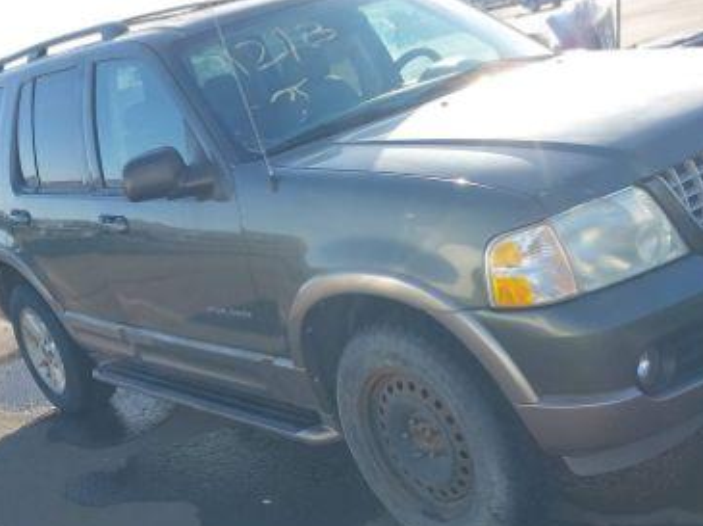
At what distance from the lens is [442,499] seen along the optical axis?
11.7 ft

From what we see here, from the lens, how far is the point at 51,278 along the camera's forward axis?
547cm

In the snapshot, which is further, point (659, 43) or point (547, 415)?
point (659, 43)

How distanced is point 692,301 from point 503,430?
28.6 inches

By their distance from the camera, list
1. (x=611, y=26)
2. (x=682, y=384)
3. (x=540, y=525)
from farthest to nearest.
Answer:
(x=611, y=26)
(x=540, y=525)
(x=682, y=384)

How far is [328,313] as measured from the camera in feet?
12.0

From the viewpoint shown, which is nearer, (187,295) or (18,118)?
(187,295)

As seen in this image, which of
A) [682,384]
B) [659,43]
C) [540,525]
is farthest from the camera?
[659,43]

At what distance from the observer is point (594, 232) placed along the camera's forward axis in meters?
2.95

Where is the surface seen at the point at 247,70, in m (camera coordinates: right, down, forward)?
(-0.42, -0.78, 4.18)

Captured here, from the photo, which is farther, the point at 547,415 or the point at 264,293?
the point at 264,293

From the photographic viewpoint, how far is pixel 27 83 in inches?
211

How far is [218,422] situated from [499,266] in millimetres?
2866

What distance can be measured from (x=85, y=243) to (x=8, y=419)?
1.98 meters

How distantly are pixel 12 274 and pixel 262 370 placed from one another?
8.72 ft

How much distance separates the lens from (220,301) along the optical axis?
4.13m

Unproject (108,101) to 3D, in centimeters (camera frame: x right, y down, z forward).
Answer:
(-109, -73, 464)

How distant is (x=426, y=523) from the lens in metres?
3.61

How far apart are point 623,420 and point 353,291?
970 mm

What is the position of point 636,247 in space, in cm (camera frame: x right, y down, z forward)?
(83, -4, 297)

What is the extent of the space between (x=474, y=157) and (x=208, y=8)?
211 cm

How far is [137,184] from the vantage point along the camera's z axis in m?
3.69

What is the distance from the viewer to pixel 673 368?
9.65 feet
